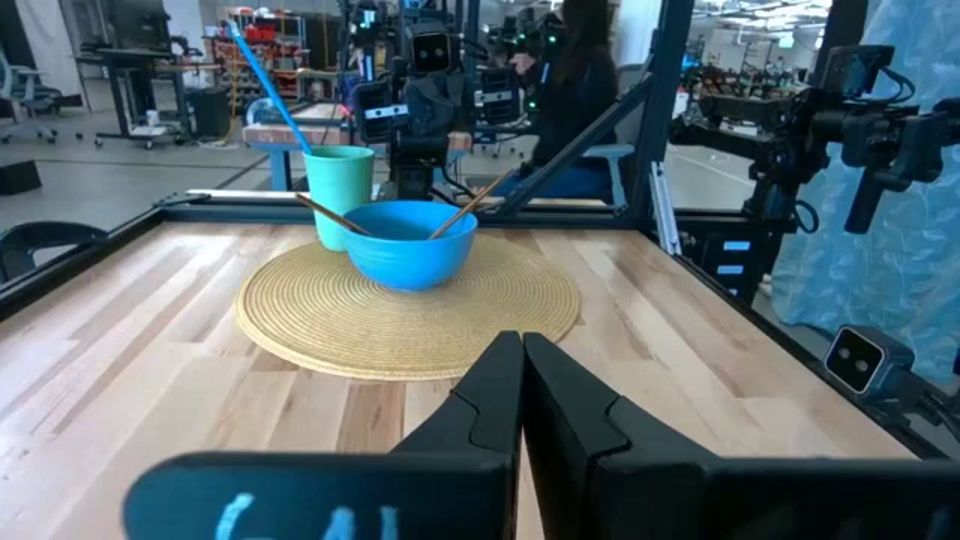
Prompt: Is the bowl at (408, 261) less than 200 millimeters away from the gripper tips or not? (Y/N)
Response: N

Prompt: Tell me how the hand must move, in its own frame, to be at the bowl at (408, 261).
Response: 92 millimeters left, 111 millimeters down, 405 millimeters forward

